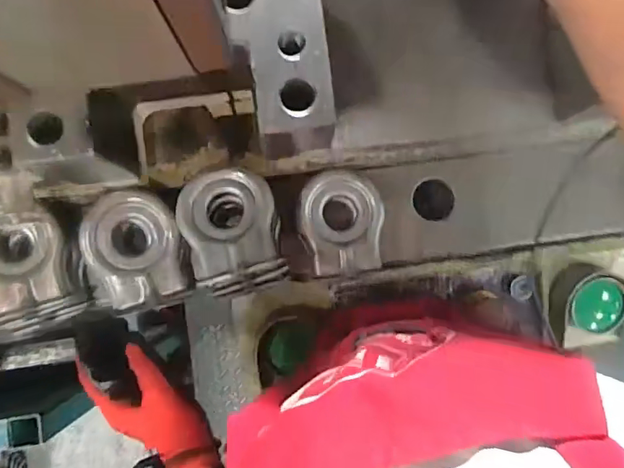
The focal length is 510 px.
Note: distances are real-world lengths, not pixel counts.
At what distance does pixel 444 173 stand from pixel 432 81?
143mm

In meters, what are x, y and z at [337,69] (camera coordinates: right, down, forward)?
(0.024, -0.155, 0.479)

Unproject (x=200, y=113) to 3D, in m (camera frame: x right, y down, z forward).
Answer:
(-0.136, -0.147, 0.620)

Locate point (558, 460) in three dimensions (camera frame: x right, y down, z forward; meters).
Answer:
(0.108, 0.099, 0.221)

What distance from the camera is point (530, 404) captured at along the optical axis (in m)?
0.255

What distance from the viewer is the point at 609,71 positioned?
297 mm

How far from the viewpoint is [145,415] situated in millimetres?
439

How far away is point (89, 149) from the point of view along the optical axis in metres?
0.370

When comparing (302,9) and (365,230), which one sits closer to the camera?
(302,9)

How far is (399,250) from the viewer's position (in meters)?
0.612

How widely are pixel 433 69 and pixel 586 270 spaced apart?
0.313m

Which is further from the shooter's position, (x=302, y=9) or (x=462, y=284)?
(x=462, y=284)

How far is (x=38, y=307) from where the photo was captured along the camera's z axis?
516 mm

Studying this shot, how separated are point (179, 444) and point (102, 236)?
21.8cm

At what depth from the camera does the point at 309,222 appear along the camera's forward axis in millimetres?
558

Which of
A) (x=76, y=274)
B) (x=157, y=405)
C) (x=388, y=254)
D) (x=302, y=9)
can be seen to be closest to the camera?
(x=302, y=9)

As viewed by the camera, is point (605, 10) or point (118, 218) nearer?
point (605, 10)

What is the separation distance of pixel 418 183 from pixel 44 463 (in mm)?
863

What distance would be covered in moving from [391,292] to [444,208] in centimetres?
11.8

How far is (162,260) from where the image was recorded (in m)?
0.528

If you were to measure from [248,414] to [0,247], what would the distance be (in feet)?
1.117

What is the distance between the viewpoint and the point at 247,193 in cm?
51.4

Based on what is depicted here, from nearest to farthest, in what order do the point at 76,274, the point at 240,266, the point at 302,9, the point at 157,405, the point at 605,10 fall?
the point at 605,10 → the point at 302,9 → the point at 157,405 → the point at 240,266 → the point at 76,274
